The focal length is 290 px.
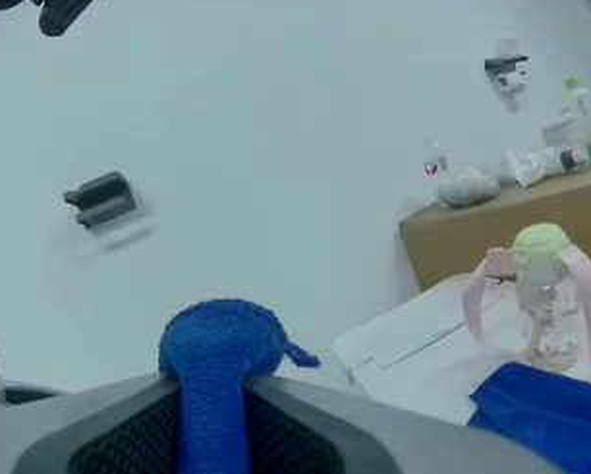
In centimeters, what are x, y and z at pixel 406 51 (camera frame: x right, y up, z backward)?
(48.1, 73.1, -107.7)

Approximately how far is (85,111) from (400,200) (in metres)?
1.084

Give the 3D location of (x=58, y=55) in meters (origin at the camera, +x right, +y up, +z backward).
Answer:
(-0.800, 0.668, -0.704)

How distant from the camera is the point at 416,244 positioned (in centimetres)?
92.4

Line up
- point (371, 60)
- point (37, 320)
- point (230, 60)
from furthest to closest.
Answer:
1. point (371, 60)
2. point (230, 60)
3. point (37, 320)

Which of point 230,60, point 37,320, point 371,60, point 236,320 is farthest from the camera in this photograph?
point 371,60

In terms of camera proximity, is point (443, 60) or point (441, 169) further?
point (443, 60)

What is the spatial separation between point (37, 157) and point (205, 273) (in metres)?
0.675

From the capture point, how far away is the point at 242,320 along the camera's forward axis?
0.351 ft

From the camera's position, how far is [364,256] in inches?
37.11

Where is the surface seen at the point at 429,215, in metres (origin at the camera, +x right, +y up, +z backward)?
(0.402, 0.061, -0.873)

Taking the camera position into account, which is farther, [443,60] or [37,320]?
[443,60]

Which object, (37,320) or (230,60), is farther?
(230,60)

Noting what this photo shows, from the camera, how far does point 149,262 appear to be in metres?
0.761

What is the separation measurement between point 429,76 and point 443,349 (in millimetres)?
1054

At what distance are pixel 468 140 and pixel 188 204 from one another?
3.585 ft

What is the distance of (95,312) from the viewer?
70.6 cm

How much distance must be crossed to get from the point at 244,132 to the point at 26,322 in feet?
3.045

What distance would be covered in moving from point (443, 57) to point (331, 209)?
0.891m

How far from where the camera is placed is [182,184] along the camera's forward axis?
31.51 inches

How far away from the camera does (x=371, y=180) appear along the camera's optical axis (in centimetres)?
97.0

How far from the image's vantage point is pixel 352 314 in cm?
92.2

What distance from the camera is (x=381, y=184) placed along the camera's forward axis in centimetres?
97.9
